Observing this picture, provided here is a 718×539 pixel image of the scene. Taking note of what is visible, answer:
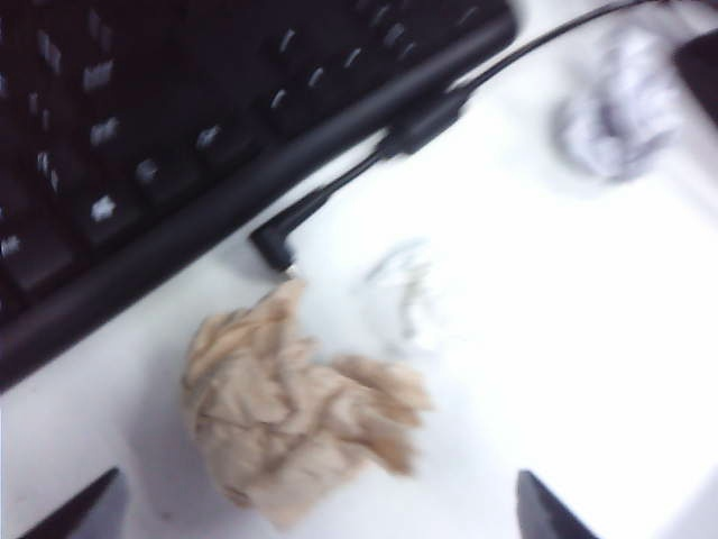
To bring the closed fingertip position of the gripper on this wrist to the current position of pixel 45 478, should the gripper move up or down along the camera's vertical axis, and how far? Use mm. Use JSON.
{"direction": "down", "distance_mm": 28}

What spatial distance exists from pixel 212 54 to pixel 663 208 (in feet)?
0.687

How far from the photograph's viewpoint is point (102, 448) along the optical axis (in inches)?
6.57

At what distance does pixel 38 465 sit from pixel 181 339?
5.7 cm

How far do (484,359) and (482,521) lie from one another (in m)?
0.057

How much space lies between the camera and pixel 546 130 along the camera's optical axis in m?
0.243

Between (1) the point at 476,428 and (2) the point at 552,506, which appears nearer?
(2) the point at 552,506

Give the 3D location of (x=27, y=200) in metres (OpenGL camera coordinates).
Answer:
(-0.111, 0.023, -0.166)

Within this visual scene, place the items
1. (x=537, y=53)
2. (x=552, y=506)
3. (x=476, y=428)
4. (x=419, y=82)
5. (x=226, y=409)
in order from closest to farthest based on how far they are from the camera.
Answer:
(x=552, y=506), (x=226, y=409), (x=476, y=428), (x=419, y=82), (x=537, y=53)

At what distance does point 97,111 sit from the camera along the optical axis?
17.8 cm

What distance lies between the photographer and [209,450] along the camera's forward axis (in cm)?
13.8

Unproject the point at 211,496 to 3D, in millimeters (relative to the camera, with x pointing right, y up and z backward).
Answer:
(-51, -74, -168)

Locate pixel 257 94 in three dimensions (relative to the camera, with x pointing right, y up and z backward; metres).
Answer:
(-0.042, 0.067, -0.195)

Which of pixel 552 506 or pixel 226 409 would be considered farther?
pixel 226 409

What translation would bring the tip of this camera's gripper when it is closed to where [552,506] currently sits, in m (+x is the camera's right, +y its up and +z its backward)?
(0.039, -0.001, 0.011)

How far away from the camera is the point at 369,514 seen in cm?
17.5

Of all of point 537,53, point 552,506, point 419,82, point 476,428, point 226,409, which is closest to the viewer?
point 552,506

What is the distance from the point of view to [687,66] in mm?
261

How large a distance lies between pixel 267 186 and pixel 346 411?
0.297ft

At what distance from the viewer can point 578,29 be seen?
0.267 metres

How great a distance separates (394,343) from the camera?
19.6 centimetres

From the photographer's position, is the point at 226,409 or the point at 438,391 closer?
the point at 226,409

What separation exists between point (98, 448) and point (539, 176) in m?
0.206

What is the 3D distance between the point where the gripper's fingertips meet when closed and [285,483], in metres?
0.050

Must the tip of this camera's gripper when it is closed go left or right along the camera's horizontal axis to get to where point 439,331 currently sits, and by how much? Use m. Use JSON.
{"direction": "right", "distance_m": 0.037}

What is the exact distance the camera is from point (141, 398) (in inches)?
6.85

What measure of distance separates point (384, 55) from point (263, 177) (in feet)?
0.249
